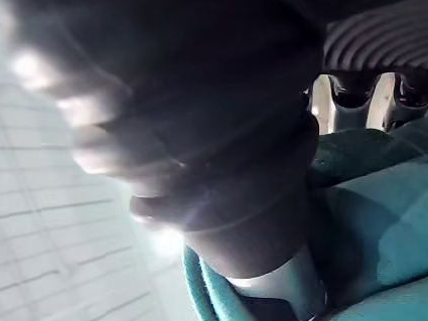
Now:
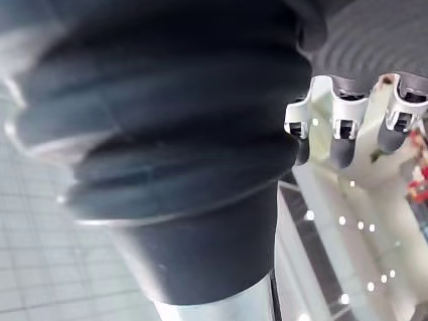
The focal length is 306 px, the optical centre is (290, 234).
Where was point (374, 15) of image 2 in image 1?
on the gripper
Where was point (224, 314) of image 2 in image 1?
moved
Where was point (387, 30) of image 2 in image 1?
on the gripper
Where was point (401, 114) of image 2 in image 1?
moved
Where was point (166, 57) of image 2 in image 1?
on the gripper
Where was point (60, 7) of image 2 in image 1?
on the gripper
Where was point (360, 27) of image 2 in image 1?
on the gripper
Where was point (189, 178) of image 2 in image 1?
on the gripper
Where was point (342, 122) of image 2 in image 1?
moved
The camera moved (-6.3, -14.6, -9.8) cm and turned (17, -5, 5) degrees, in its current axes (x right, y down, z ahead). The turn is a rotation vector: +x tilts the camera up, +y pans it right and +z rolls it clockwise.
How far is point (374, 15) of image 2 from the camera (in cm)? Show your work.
In image 1: it moves with the camera, so can't triangulate
Estimated depth ≈ 6.9 cm
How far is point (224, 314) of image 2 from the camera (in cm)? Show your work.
In image 1: it moved, so can't triangulate
Estimated depth ≈ 6.5 cm
